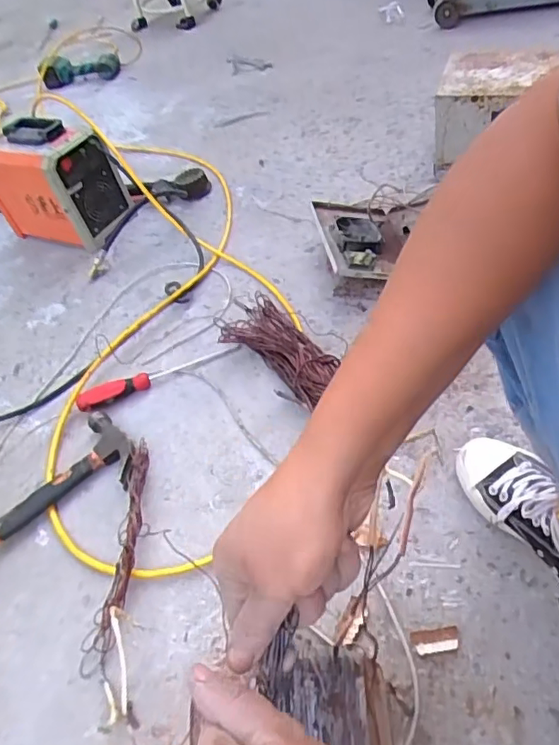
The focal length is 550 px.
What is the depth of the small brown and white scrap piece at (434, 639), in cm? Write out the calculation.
Endpoints: (411, 644), (459, 636)
Real size ≈ 5.0 cm
Size in pixels = √((459 − 411)² + (644 − 636)²) = 49 px
Distance from the camera = focal length × real size / size in pixels = 550 × 5.0 / 49 = 56.1 cm
